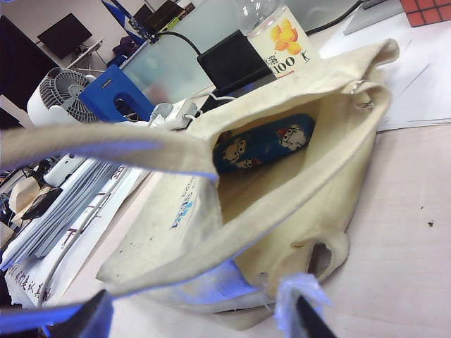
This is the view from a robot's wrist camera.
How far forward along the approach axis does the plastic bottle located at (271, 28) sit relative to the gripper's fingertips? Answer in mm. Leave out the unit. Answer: 370
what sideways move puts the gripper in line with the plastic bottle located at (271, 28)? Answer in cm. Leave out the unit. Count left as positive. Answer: -5.3
